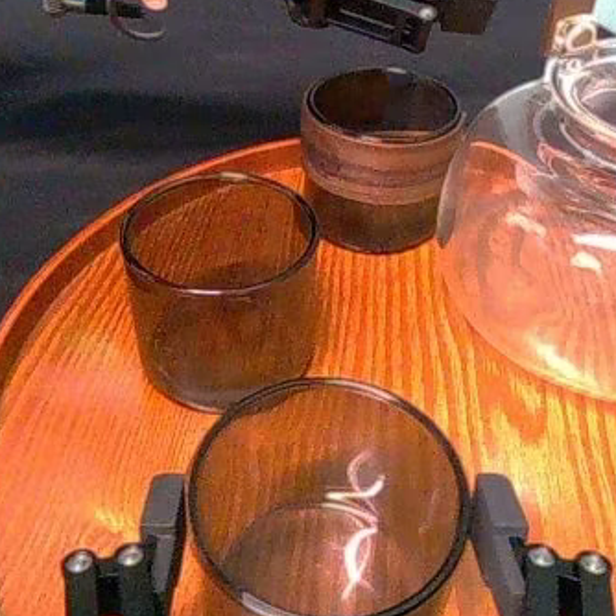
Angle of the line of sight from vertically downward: 47 deg
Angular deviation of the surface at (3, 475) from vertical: 83 deg
